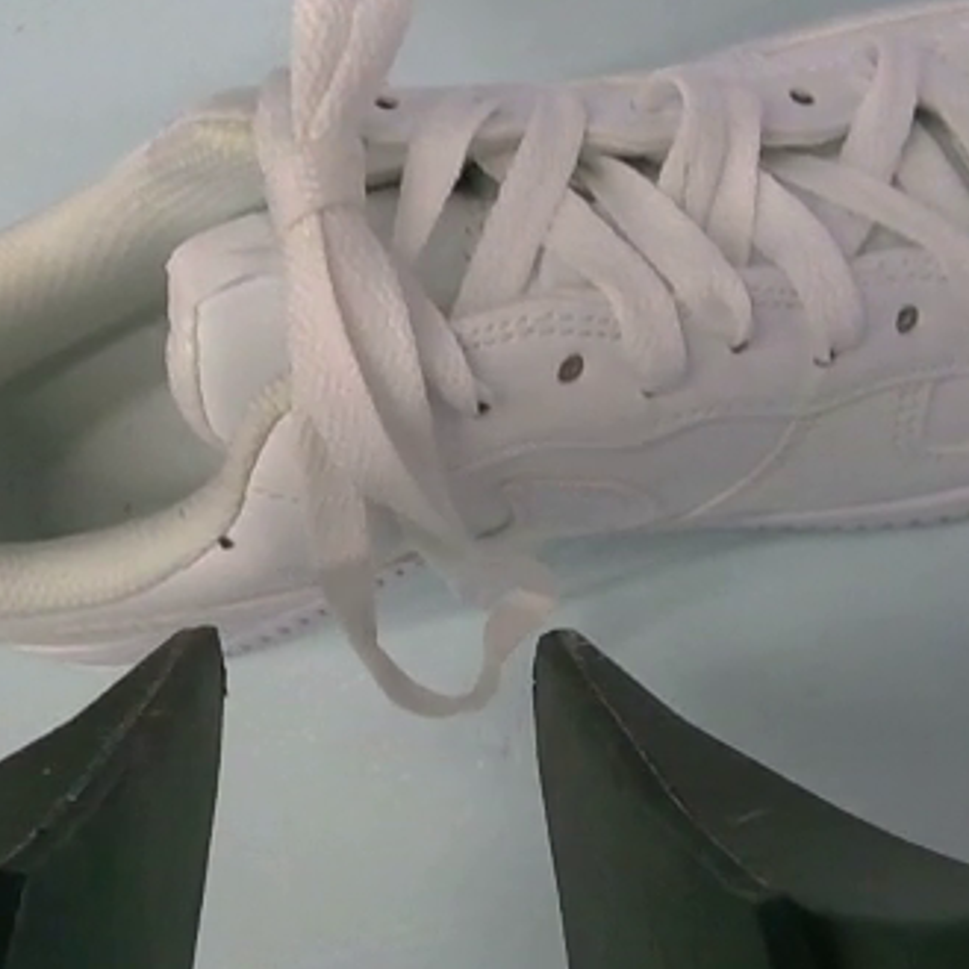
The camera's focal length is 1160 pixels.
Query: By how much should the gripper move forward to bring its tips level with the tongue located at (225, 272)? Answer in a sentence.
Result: Projected onto the approach axis, the distance from the fingertips to the tongue located at (225, 272) comes to 4.5 cm.
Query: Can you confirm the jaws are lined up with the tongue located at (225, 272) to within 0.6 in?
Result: no
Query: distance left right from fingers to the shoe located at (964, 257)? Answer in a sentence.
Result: The left-right offset of the shoe located at (964, 257) with respect to the end effector is 8.2 cm right.
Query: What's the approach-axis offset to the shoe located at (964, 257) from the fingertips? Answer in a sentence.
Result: The approach-axis offset between the TCP and the shoe located at (964, 257) is 4.7 cm.
